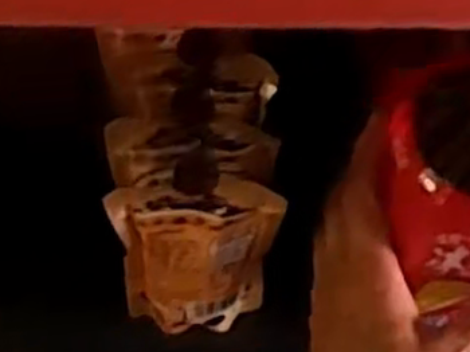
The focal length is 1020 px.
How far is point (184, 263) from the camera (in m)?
0.50
